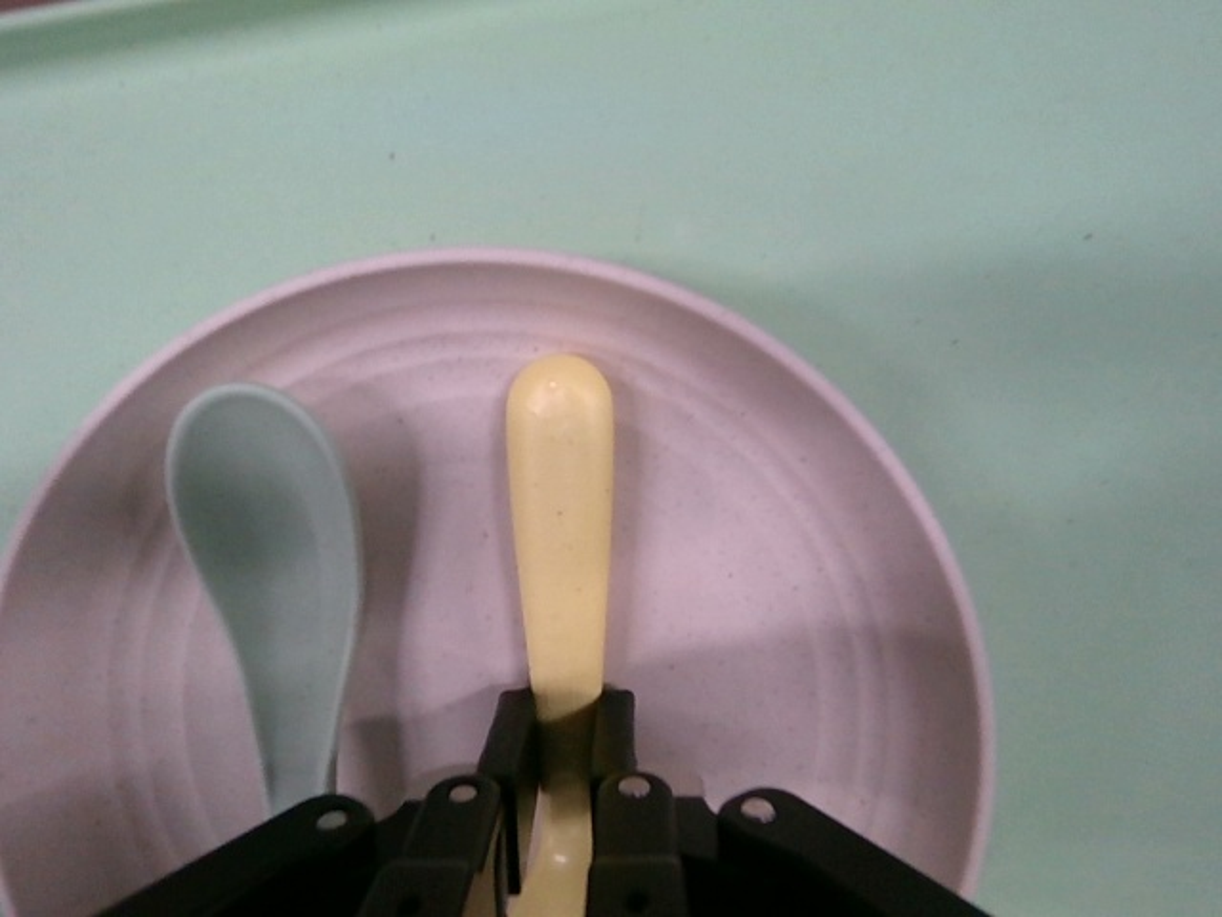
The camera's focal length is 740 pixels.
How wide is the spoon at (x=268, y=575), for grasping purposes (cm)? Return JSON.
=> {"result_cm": 3.0}
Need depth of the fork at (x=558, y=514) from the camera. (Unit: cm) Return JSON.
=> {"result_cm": 14.3}
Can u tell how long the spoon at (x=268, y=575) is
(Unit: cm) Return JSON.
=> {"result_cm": 7.2}
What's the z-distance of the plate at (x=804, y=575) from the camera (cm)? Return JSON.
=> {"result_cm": 16.0}
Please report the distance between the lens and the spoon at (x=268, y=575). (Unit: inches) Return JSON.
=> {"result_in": 5.7}
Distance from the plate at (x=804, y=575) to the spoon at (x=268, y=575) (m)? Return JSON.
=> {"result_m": 0.111}
